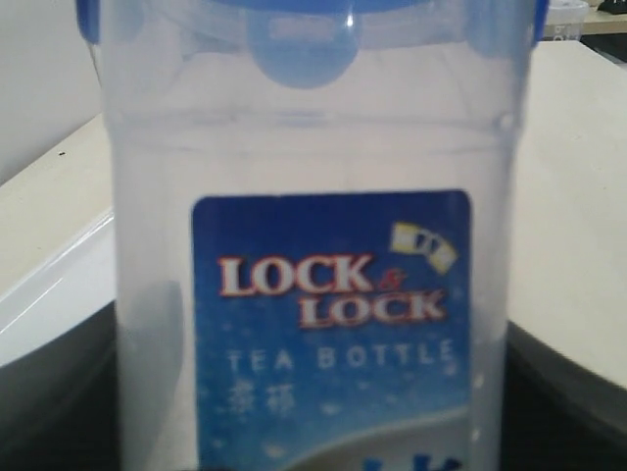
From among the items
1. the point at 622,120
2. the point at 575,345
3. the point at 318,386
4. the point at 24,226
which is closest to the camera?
the point at 318,386

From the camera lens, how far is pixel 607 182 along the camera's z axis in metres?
0.40

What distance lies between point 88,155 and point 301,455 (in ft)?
1.70

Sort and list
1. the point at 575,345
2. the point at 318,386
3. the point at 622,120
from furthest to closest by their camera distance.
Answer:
the point at 622,120, the point at 575,345, the point at 318,386

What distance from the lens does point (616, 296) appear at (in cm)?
28.6

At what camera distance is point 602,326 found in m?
0.27

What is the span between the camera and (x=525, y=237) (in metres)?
0.34

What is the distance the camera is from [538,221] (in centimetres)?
35.7

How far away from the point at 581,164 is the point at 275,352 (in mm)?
434

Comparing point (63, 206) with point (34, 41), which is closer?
point (63, 206)

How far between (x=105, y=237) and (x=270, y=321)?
347 millimetres

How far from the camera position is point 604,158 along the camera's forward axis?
0.43 meters

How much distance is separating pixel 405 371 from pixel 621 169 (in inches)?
16.79

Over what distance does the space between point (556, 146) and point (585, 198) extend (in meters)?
0.10

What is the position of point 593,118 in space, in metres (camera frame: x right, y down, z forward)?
(0.292, -0.099, 0.506)

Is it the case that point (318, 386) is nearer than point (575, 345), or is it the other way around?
point (318, 386)

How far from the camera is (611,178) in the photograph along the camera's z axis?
401mm

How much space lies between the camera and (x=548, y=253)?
12.78 inches

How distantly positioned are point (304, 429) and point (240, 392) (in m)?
0.01

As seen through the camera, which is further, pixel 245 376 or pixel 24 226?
pixel 24 226

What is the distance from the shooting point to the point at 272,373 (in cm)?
6.8

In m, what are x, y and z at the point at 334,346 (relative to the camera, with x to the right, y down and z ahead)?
(0.003, 0.019, 0.069)

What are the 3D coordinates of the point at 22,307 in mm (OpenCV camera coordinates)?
(-186, 60, 313)
